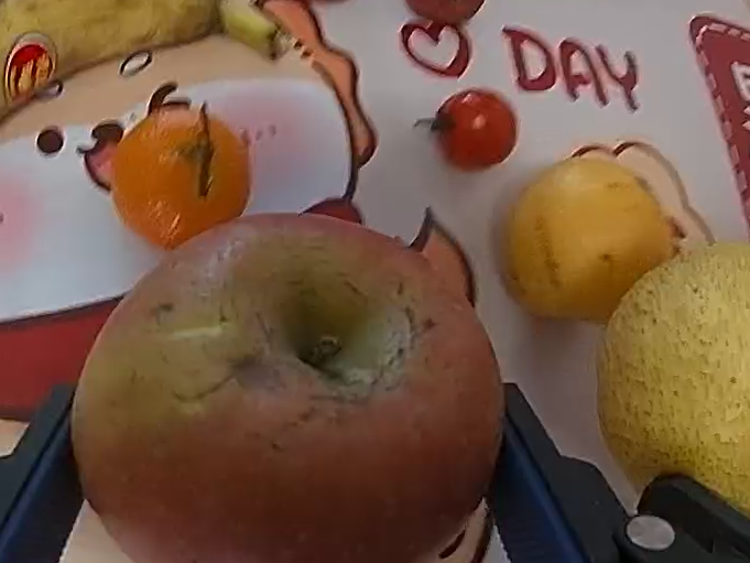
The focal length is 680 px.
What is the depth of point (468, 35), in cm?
25.3
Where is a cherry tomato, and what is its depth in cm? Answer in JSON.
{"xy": [479, 128], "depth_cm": 21.3}
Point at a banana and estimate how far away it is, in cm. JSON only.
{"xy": [28, 78], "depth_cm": 19.4}
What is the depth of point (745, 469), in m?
0.107
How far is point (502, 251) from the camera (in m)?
0.220
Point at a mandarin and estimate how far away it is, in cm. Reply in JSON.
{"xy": [182, 177], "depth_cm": 17.1}
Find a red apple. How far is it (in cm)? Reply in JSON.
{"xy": [286, 425], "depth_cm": 8.2}
